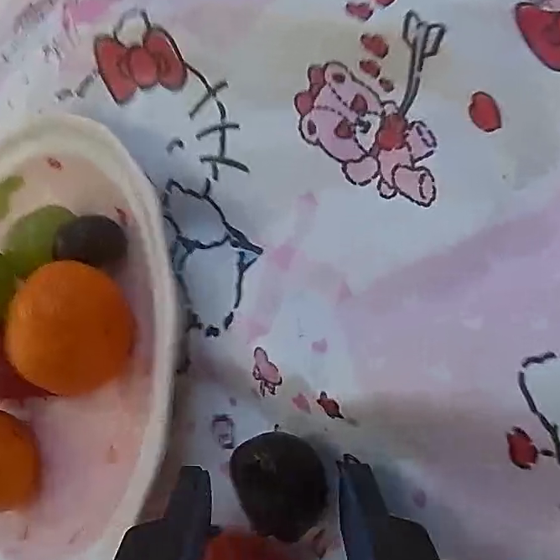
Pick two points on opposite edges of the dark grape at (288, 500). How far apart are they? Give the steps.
True size ~ 2.9 cm
Endpoints: (263, 433), (302, 538)
Size in the image = sqrt((302 - 263)**2 + (538 - 433)**2) = 112 px
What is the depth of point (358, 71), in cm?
12.5
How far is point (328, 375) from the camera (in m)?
0.122
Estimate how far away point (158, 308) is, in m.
0.147
